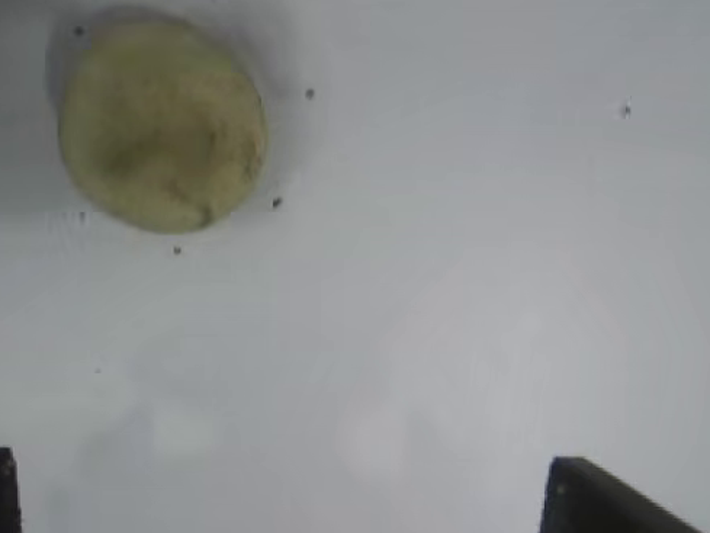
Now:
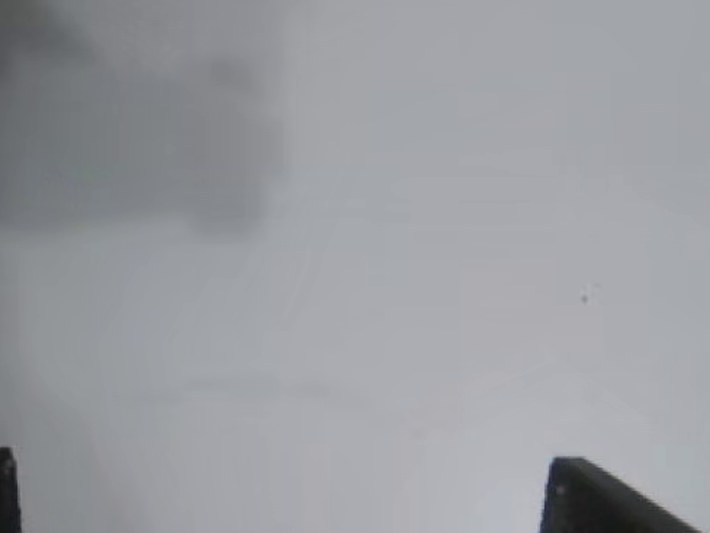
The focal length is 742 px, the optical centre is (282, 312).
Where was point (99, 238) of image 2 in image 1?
out of view
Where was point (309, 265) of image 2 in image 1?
out of view
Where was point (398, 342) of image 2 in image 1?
out of view
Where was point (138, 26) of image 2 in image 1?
out of view
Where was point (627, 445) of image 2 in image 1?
out of view
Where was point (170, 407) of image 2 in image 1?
out of view
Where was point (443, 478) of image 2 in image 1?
out of view
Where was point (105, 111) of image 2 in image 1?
out of view
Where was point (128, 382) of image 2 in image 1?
out of view
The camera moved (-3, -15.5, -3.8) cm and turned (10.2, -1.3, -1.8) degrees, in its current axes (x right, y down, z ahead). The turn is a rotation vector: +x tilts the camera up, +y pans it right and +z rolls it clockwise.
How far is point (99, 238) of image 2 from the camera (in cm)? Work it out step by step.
In image 1: out of view, so can't triangulate
Depth by eye ≈ 27.9 cm
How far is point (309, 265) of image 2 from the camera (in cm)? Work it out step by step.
In image 1: out of view, so can't triangulate
Depth by eye ≈ 27.6 cm
